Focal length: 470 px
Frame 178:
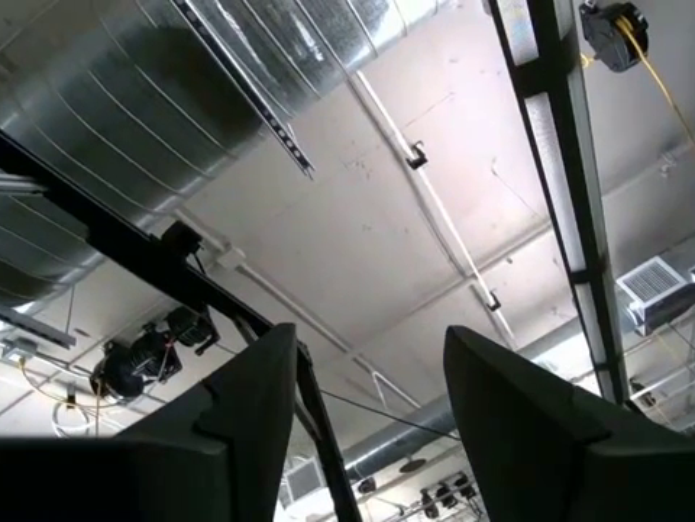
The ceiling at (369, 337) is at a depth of 3.41 meters.
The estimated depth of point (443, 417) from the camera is 3.87 meters.
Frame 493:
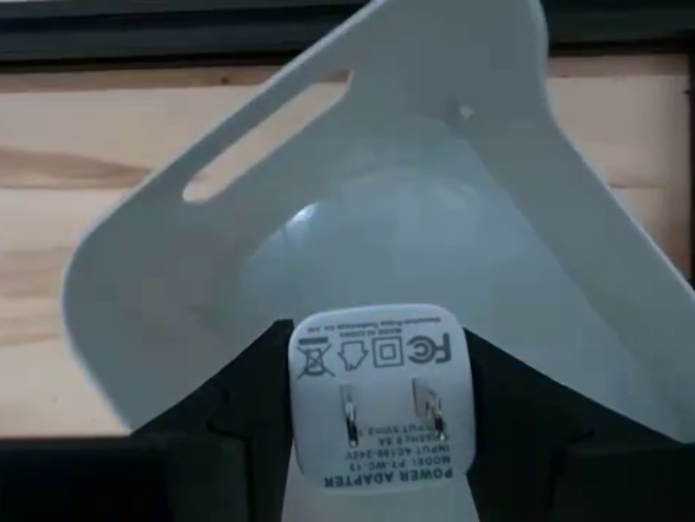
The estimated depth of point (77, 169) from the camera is 0.20 meters.
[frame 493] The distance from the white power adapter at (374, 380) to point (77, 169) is 0.18 meters.
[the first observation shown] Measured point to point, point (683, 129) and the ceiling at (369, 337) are 2.41 meters apart.
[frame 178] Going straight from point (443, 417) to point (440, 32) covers 2.90 meters.
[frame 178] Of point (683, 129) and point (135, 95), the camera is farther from point (683, 129).
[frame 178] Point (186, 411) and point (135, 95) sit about 1.64 meters from each other.
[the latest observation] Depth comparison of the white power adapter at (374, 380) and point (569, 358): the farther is point (569, 358).
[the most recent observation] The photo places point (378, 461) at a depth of 0.08 meters.
